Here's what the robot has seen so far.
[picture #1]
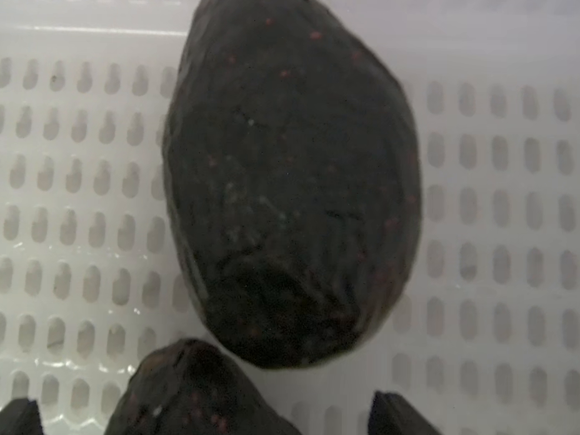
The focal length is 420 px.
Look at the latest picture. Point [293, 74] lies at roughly 0.08 m from the camera.
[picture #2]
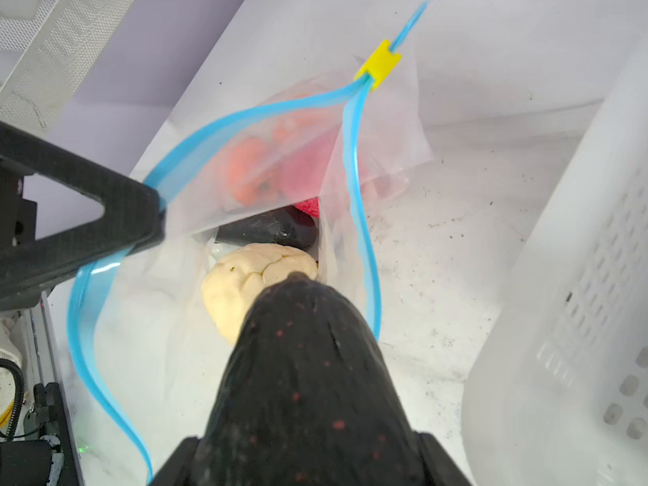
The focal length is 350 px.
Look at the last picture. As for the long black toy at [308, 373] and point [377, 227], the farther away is point [377, 227].
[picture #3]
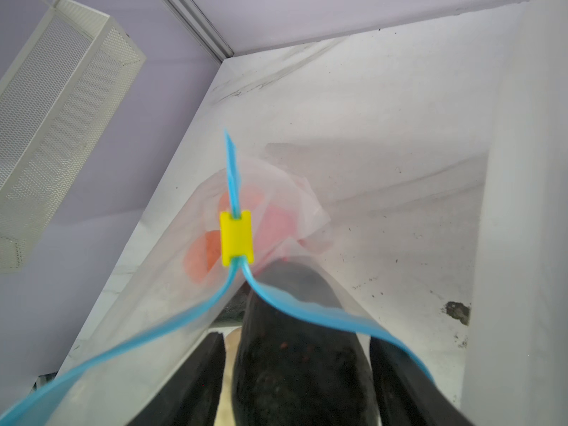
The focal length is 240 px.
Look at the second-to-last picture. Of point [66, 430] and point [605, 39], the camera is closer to point [605, 39].
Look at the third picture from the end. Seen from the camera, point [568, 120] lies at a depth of 0.15 m.
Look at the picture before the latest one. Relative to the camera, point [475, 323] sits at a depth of 0.23 m.
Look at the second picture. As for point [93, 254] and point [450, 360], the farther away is point [450, 360].
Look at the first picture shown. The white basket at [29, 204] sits 0.12 m from the camera.
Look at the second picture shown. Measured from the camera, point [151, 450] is 0.33 m away.
